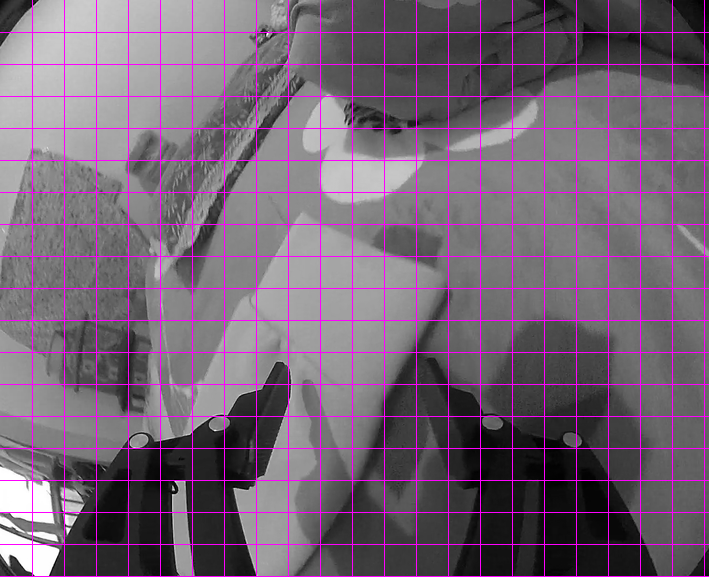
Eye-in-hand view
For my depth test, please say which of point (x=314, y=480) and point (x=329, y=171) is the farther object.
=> Point (x=329, y=171).
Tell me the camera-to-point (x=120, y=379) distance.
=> 1104 millimeters.
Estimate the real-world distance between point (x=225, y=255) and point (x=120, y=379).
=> 1492 millimeters.
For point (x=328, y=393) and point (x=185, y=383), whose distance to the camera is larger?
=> Point (x=185, y=383).
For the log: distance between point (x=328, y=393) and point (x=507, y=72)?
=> 204 millimeters.
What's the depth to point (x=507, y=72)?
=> 117 millimeters.
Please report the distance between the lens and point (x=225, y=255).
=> 258 millimeters.
